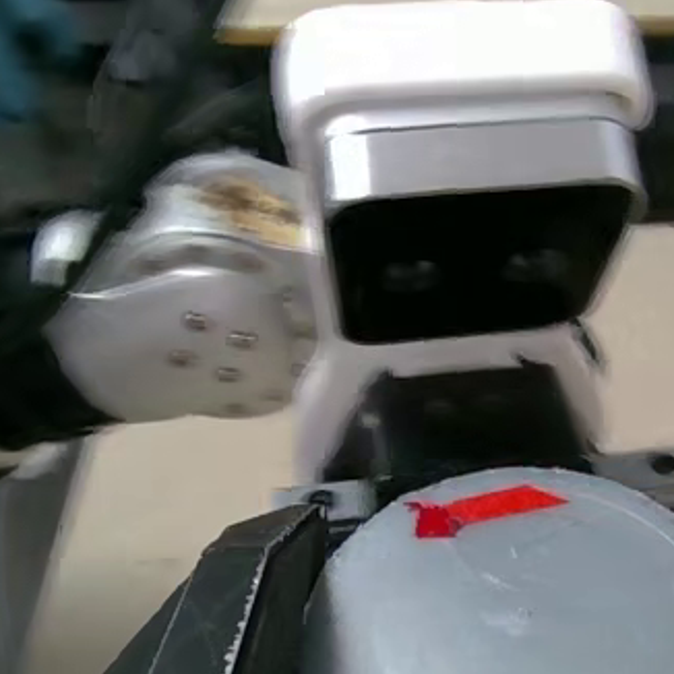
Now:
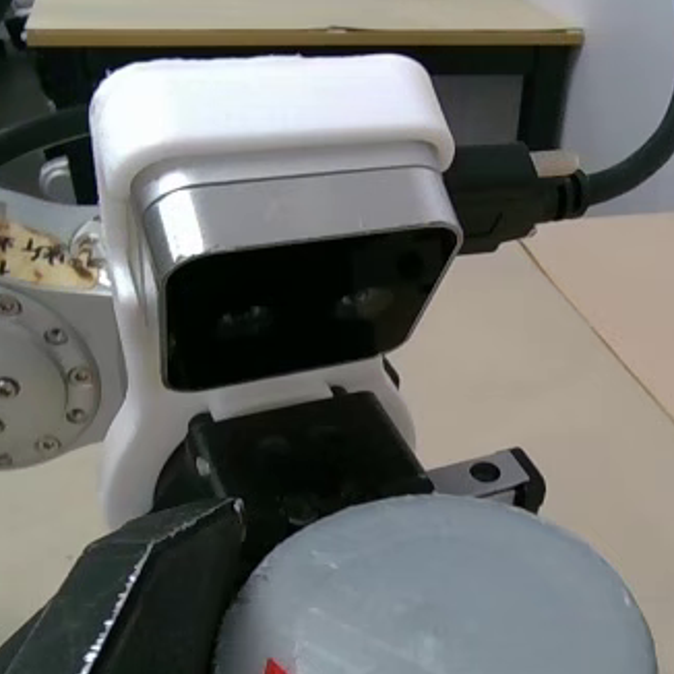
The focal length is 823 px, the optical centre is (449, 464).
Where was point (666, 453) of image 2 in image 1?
out of view
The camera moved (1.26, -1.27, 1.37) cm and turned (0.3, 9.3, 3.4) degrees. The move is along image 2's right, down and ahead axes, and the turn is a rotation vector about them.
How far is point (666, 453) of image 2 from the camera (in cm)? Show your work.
Same point in image 1: out of view, so can't triangulate
Depth by eye ≈ 42.6 cm
